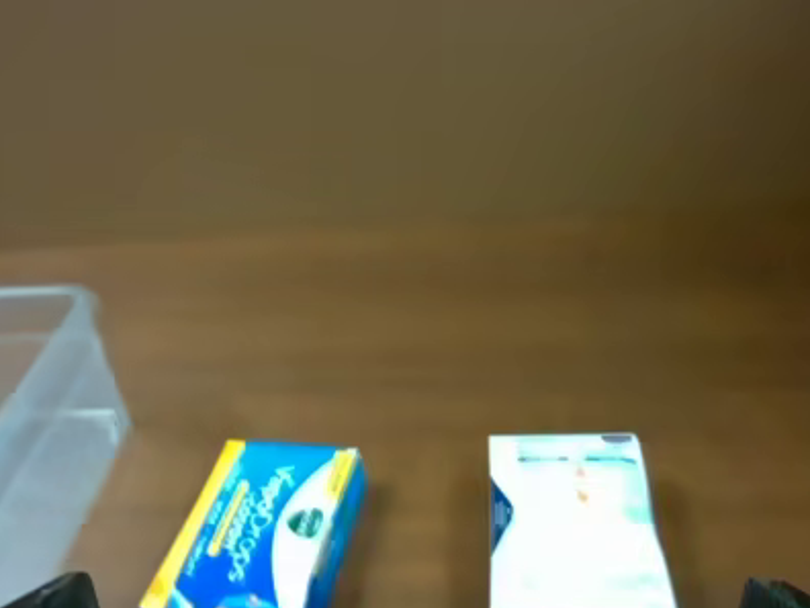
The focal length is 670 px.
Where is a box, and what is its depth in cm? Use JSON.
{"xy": [240, 592], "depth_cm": 31.4}
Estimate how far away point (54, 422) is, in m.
0.36
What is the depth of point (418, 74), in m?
0.55
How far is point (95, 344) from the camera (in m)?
0.40
